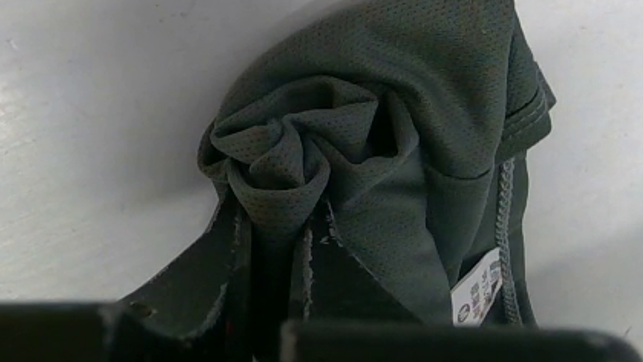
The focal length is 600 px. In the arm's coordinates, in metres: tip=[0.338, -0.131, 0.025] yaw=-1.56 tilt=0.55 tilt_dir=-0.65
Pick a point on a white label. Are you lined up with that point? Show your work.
White label: at (473, 295)
Where the gripper would land: (266, 169)
Gap right in the image ~ 0.070 m
Gap up in the image ~ -0.059 m
Image right, in the arm's axes = (cos(yaw), sin(yaw)) = (cos(-1.56), sin(-1.56)) = (0.011, -1.000)
Image up, in the arm's axes = (-sin(yaw), cos(yaw)) = (1.000, 0.011)
Move = gap right * image right + gap up * image up = 0.070 * (0.011, -1.000) + (-0.059) * (1.000, 0.011) = (-0.058, -0.071) m
Target = tip + move = (0.338, -0.131) + (-0.058, -0.071) = (0.280, -0.202) m
Length of the move = sqrt((-0.058)**2 + (-0.071)**2) = 0.092 m
Lined up (within 0.02 m)? 0.092 >= 0.02, so no
